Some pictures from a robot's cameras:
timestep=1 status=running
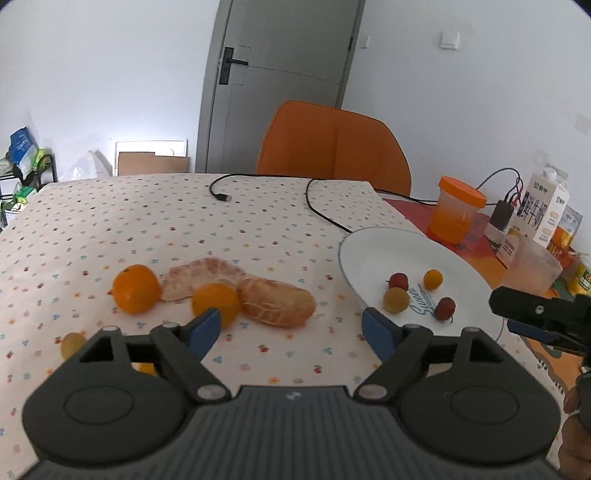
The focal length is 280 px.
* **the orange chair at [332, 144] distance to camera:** 75.2 cm
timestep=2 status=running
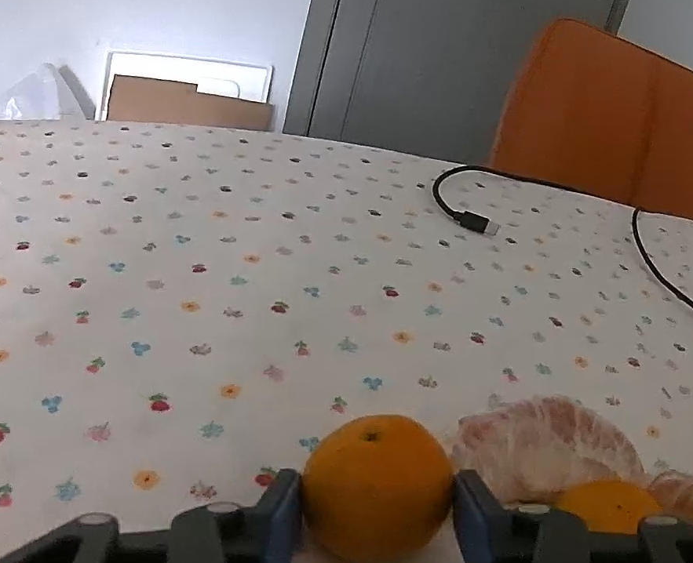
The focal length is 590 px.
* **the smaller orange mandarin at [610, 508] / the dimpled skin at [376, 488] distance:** 7.3 cm
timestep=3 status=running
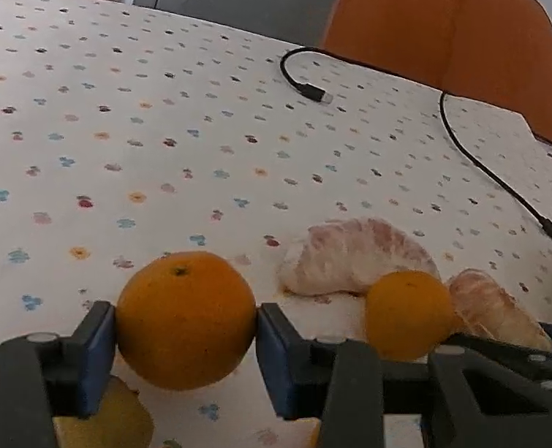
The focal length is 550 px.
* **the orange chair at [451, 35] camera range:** 76.5 cm
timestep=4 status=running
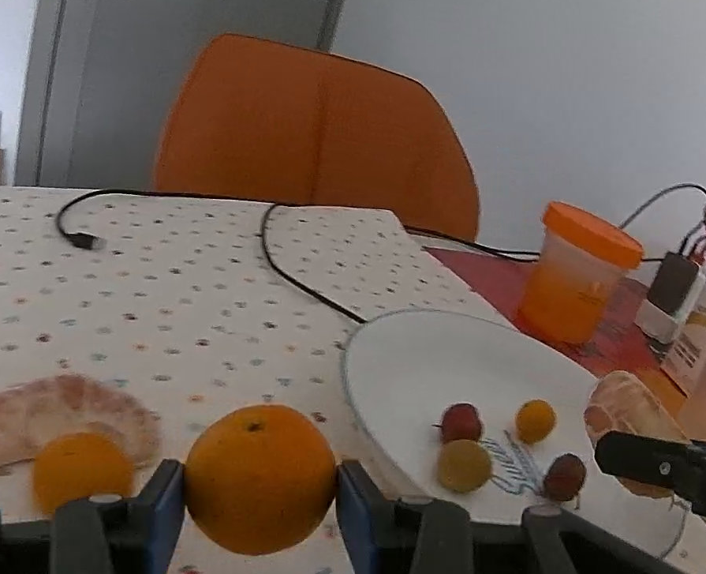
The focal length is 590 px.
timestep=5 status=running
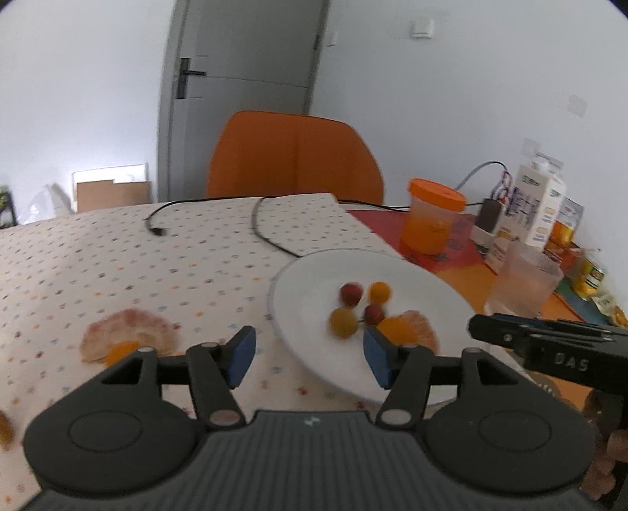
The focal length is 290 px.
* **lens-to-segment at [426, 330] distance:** 25.0 cm
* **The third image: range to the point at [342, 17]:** 63.7 cm
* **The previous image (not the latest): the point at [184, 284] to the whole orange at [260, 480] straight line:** 26.8 cm
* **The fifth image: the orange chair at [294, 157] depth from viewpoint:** 73.3 cm
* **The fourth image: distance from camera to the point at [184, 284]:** 37.8 cm
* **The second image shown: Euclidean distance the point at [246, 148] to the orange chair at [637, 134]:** 52.9 cm
